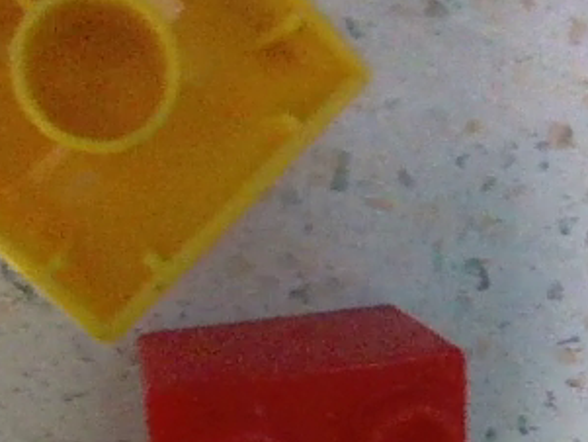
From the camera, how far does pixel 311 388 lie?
0.232 ft

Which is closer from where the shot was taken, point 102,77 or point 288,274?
point 102,77

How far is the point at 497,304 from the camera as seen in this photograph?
0.095 metres

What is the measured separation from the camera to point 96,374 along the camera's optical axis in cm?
8.4

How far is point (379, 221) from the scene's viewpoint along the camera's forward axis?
0.296 feet

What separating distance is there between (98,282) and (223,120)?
0.059ft

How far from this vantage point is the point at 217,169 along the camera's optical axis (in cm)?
6.6

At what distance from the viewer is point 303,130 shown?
0.208 feet

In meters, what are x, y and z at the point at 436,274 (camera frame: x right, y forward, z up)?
(0.017, 0.093, -0.007)

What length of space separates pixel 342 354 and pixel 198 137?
0.083ft

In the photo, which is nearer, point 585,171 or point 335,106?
point 335,106

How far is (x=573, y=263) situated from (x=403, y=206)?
0.025 meters

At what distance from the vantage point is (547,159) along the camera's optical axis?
0.094m

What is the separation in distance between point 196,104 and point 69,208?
0.015 m

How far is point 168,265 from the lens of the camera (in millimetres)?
62

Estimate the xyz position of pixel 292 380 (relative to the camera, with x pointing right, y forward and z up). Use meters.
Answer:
(0.000, 0.070, -0.015)

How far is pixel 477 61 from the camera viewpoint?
0.297 feet

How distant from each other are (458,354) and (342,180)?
0.025 meters

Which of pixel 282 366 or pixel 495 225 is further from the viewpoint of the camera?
pixel 495 225

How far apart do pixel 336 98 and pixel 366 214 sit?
2.8 cm

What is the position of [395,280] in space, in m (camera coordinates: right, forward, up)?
(0.012, 0.092, -0.007)
